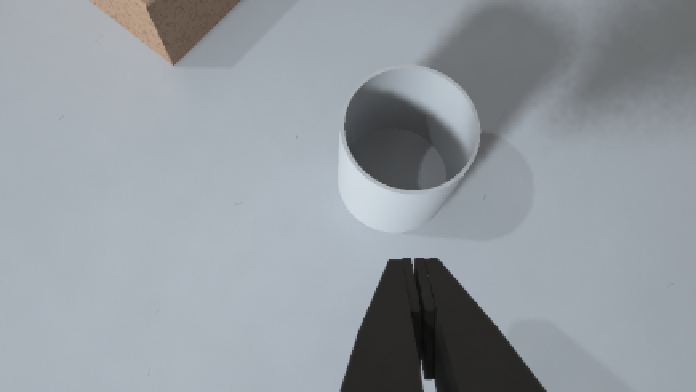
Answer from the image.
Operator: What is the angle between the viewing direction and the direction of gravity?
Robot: 18°
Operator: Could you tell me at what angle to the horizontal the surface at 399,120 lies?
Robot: 88°
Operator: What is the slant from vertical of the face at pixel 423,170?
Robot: 90°
